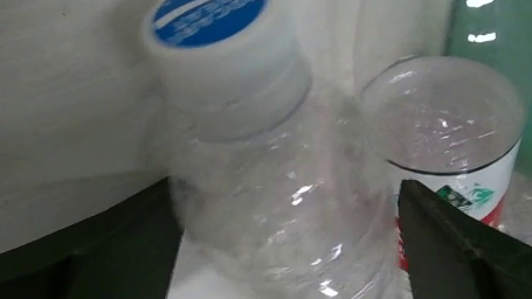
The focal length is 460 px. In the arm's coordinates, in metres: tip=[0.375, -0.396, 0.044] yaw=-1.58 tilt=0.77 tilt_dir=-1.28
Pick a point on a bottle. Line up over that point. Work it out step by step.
Bottle: at (450, 132)
Spot straight below the gripper: (241, 149)
Error right in the picture ≈ 0.059 m
Error up in the picture ≈ 0.004 m
Picture right, in the arm's axes = (cos(yaw), sin(yaw)) = (cos(-1.58), sin(-1.58)) = (-0.009, -1.000)
Picture up, in the arm's axes = (-sin(yaw), cos(yaw)) = (1.000, -0.009)
Move = error right × picture right + error up × picture up = 0.059 × (-0.009, -1.000) + 0.004 × (1.000, -0.009) = (0.003, -0.059) m
New position = tip + move = (0.375, -0.396) + (0.003, -0.059) = (0.378, -0.455) m
Length of the move = √(0.003² + (-0.059)²) = 0.059 m
Already lined up (within 0.02 m)? 0.059 ≥ 0.02, so no
